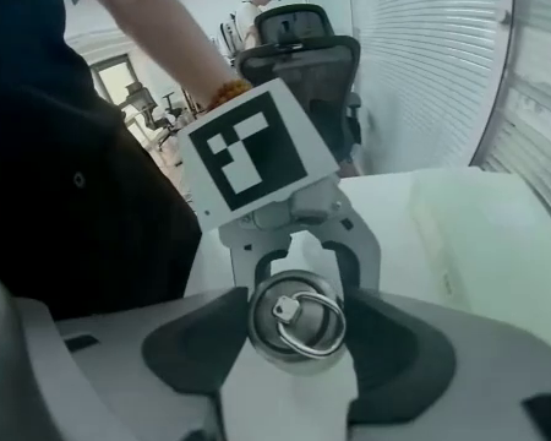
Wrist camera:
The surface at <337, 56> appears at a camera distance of 50.1 cm.
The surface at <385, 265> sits 21.5 cm from the camera.
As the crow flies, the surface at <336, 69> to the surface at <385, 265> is 72.9 cm.
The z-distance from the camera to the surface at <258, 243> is 14.5 cm.
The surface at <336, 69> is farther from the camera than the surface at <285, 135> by 45.4 cm.
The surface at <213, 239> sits 31.5 cm from the camera.
